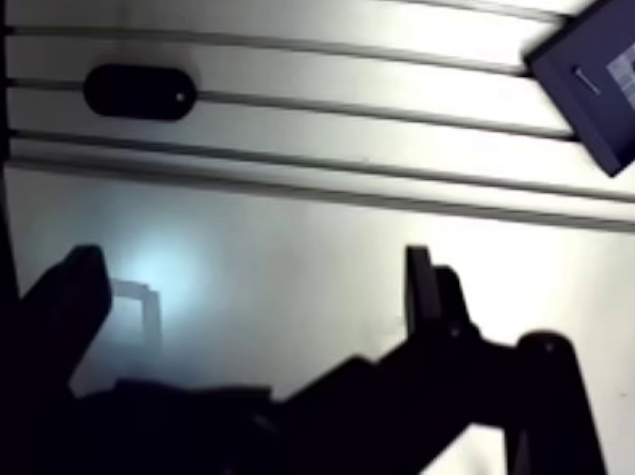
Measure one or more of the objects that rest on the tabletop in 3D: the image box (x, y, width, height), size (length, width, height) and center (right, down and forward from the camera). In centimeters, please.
black oval object: [84, 64, 114, 57], [10.0, 4.2, 2.0], [-15.6, -12.3, 50.5] cm

